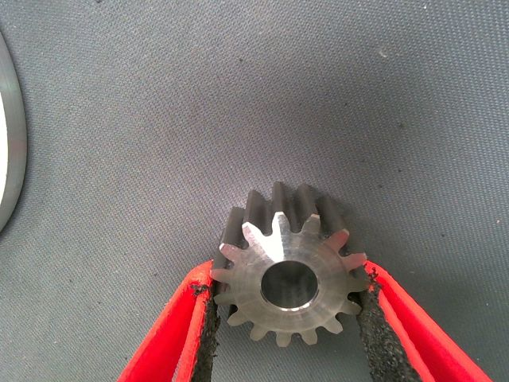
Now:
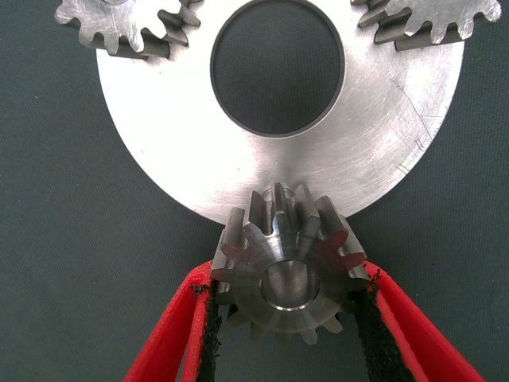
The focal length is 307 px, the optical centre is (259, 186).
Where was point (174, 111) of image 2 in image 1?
out of view
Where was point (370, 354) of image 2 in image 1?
on the gripper
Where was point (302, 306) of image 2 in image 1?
moved
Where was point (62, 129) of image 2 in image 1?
out of view
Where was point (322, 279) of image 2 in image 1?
on the gripper
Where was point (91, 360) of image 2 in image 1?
out of view
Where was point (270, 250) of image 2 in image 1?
moved
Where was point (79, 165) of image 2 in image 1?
out of view
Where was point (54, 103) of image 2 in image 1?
out of view
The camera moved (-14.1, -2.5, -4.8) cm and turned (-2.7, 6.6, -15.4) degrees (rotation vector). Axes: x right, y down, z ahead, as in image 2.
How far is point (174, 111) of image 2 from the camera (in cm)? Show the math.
Match in image 1: out of view, so can't triangulate
Depth by eye ≈ 12.0 cm
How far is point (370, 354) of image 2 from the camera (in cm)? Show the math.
Match in image 1: it moves with the camera, so can't triangulate
Depth by eye ≈ 7.7 cm
